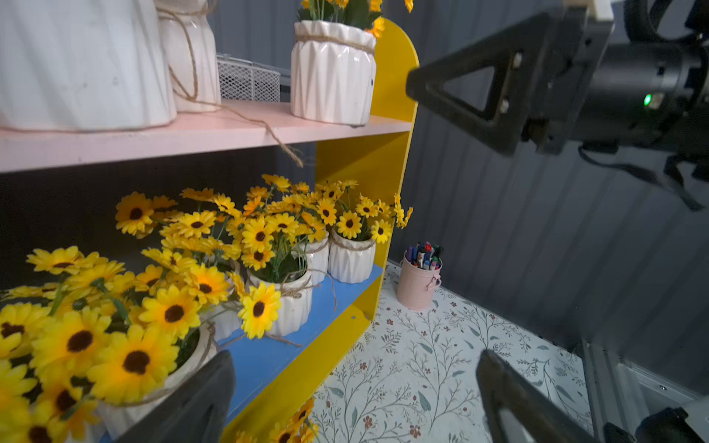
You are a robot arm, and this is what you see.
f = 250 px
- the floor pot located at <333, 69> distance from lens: 234 millimetres
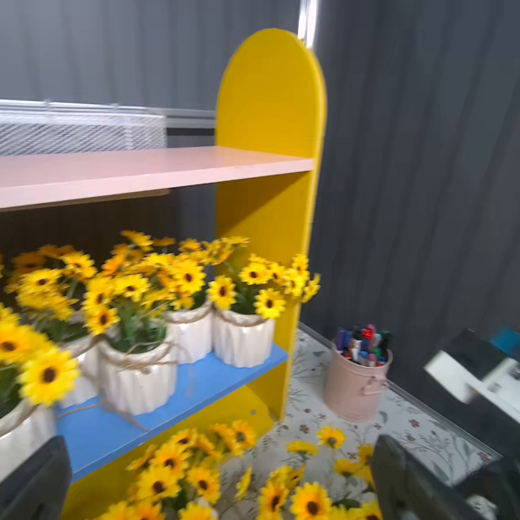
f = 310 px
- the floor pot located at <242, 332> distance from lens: 420 millimetres
